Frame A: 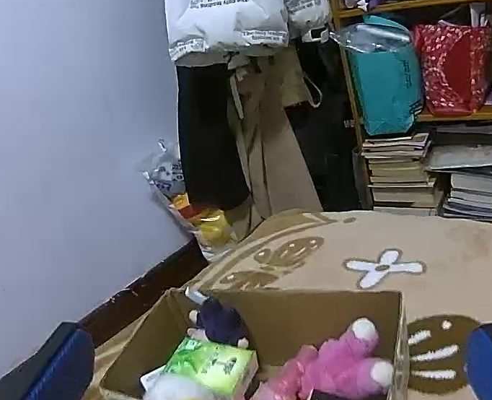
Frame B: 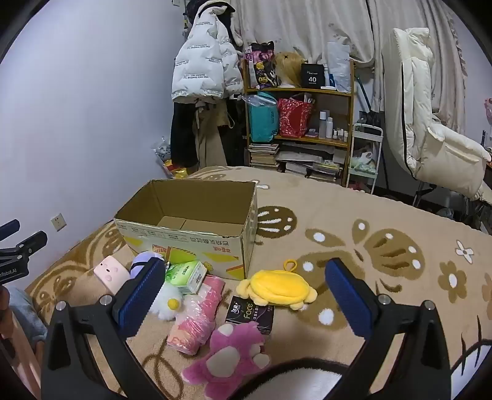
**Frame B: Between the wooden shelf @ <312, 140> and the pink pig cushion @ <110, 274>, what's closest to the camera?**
the pink pig cushion

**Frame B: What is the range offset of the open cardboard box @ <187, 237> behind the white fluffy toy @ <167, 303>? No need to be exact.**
4 centimeters

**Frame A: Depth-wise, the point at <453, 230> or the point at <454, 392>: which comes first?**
the point at <454, 392>

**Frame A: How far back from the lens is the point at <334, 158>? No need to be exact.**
137 centimeters

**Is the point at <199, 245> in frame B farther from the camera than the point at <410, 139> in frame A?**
no

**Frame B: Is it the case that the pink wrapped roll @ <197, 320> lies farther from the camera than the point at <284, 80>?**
no

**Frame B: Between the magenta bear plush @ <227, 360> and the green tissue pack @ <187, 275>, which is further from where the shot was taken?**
the green tissue pack

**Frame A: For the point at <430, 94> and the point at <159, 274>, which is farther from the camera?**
the point at <159, 274>

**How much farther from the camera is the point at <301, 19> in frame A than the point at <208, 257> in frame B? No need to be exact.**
81 centimeters

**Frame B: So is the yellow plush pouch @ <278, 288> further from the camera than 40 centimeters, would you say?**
no

